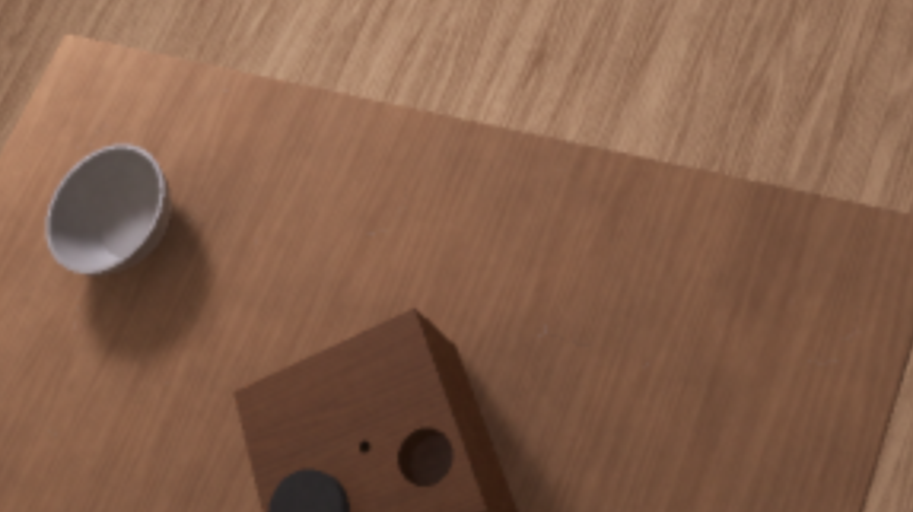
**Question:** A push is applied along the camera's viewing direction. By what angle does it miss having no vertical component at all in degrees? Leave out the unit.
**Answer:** 62

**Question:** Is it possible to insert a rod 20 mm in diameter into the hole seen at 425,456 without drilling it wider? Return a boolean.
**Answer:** True

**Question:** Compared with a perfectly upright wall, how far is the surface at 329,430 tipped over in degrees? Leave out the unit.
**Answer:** 90

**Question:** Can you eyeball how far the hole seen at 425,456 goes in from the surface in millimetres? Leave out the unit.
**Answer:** 19

